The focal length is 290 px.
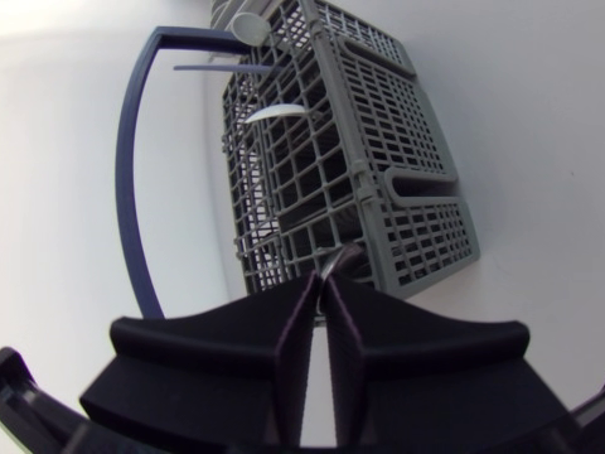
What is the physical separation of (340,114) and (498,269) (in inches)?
6.18

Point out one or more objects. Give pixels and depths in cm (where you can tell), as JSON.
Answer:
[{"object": "slim silver utensil handle", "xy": [334, 260]}, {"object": "basket", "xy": [357, 165], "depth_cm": 12.4}, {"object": "blue carrying handle", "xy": [126, 178], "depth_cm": 12.8}]

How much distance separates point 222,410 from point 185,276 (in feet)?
2.066

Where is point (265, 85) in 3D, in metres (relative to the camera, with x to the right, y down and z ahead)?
(-0.028, -0.102, 0.188)

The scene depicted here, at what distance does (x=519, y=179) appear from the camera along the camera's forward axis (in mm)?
153

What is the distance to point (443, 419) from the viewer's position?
0.099 ft

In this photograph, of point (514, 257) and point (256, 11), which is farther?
point (256, 11)

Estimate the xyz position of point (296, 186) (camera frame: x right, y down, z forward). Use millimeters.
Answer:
(-3, -23, 159)

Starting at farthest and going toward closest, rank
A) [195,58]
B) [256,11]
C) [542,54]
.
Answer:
[195,58], [256,11], [542,54]

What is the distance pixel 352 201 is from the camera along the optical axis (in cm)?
13.0

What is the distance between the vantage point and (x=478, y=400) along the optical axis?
1.25 inches

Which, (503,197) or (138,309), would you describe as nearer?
(503,197)

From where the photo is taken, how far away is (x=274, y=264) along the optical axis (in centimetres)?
19.4

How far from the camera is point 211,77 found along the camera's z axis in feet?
2.293

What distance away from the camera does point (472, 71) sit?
169mm

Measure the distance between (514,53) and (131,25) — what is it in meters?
1.068

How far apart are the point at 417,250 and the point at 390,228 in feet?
0.081

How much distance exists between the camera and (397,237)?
0.429 ft
